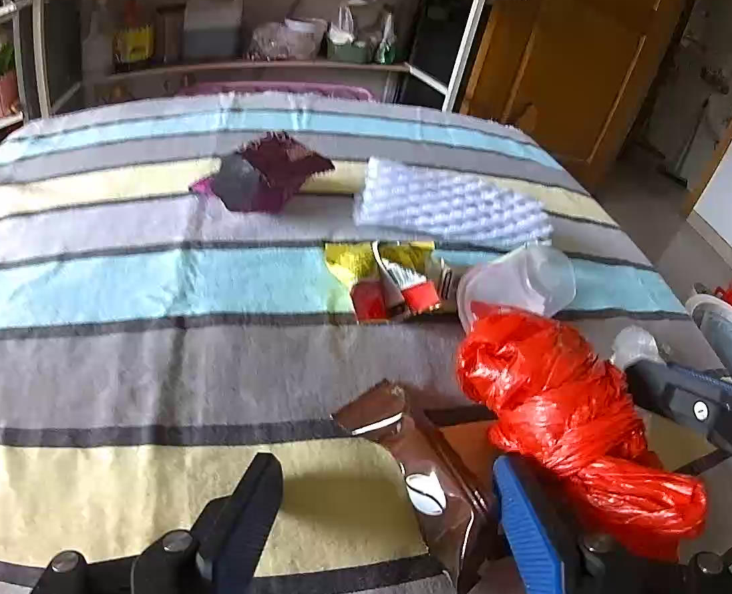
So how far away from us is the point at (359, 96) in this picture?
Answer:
102.0 cm
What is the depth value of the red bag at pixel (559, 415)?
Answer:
10.5 cm
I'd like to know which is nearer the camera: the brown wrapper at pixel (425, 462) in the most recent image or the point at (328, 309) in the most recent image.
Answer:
the brown wrapper at pixel (425, 462) in the most recent image
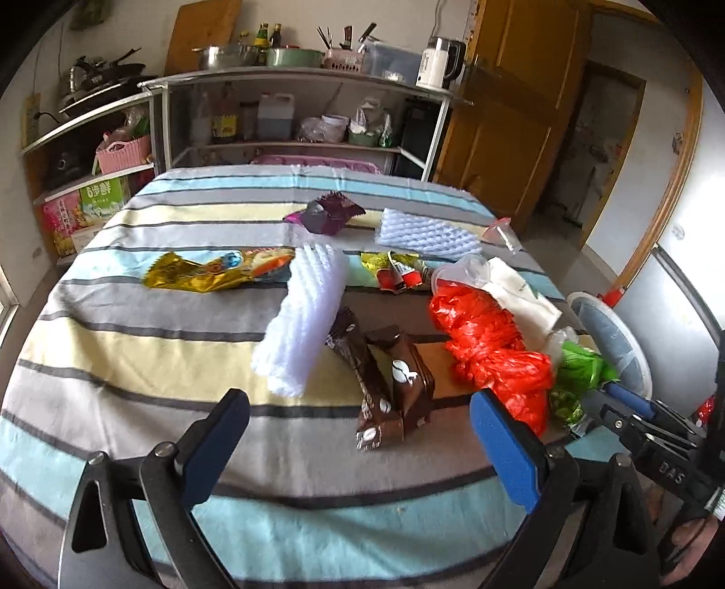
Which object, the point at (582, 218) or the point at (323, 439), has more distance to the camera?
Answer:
the point at (582, 218)
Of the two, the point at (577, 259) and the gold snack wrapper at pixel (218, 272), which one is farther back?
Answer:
the point at (577, 259)
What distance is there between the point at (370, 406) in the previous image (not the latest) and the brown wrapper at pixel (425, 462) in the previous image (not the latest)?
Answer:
3.1 cm
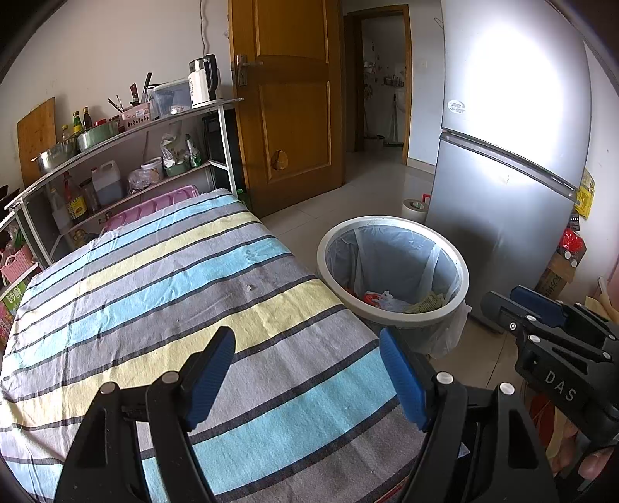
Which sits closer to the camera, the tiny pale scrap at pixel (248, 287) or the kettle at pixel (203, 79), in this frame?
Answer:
the tiny pale scrap
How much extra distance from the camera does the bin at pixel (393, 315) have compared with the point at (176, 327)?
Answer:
5.0 cm
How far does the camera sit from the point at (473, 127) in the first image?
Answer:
39.6 cm
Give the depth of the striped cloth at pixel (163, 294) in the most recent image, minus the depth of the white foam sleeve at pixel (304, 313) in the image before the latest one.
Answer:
9.2 cm
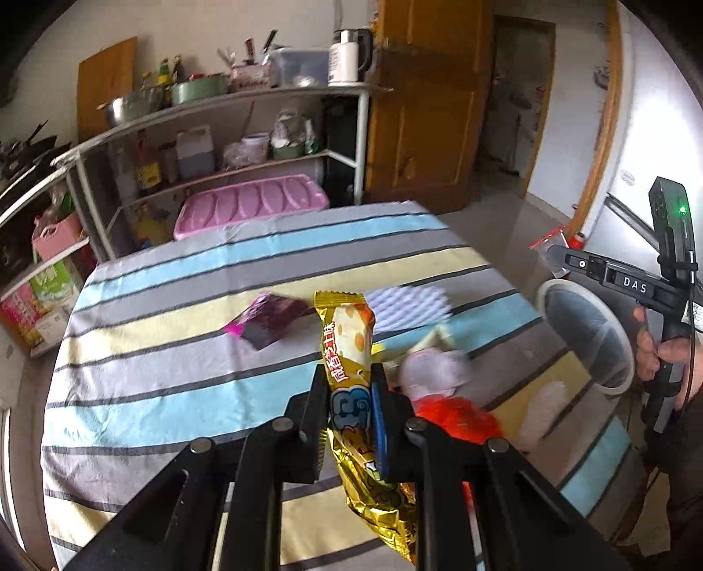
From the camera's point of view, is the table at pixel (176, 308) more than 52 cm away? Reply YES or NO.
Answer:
NO
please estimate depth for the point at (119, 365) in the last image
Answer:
19.1 cm
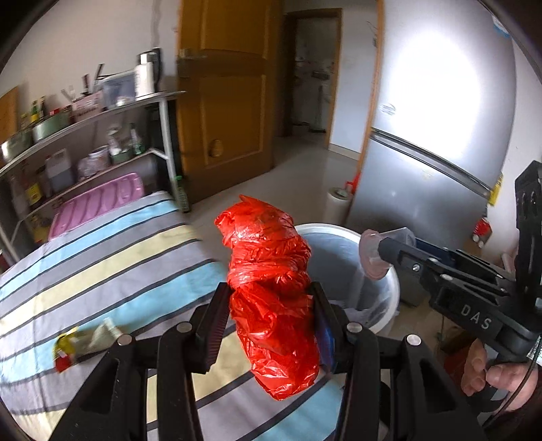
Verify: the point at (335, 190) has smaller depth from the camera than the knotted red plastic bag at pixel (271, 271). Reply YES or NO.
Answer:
NO
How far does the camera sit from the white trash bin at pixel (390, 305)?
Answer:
26.8 cm
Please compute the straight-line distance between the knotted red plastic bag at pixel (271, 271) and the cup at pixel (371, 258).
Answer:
10.2 cm
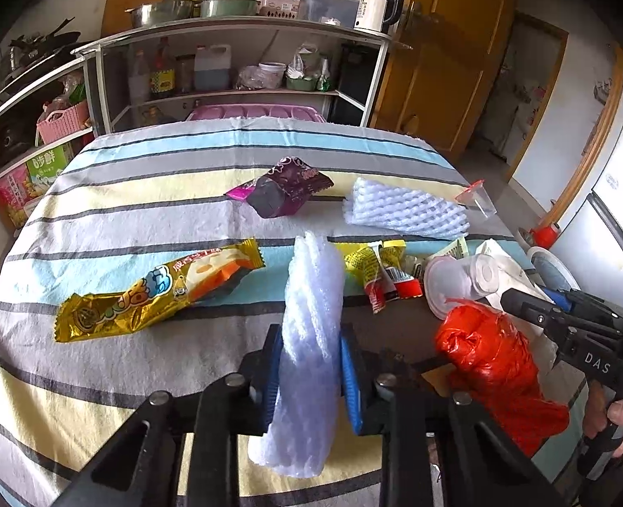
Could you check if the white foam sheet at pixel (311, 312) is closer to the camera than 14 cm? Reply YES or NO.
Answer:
YES
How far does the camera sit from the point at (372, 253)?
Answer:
14.7 cm
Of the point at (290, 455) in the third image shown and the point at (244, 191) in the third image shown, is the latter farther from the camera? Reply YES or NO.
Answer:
YES
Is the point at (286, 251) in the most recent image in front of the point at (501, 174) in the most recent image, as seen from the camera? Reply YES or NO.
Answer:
YES
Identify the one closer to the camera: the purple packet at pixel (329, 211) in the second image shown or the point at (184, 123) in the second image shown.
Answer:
the purple packet at pixel (329, 211) in the second image shown
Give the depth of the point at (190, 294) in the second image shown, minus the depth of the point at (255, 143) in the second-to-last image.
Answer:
-125.4 cm
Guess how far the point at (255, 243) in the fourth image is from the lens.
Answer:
33.9 cm
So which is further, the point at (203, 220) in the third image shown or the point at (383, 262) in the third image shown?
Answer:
the point at (383, 262) in the third image shown
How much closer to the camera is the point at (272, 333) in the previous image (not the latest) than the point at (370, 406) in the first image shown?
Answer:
5.5 cm
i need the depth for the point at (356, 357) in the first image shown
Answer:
15.8 cm
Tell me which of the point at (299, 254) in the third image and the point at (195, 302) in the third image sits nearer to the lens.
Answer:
the point at (195, 302) in the third image
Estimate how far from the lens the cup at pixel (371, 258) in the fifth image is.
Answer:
15.6 cm
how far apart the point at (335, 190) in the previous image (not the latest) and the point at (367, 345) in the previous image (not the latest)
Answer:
104.2 cm
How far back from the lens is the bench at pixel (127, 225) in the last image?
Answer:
16.2 cm
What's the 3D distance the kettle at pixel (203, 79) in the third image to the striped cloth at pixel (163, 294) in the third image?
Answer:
92.9 cm
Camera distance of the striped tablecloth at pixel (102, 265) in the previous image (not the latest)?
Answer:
24.6 cm
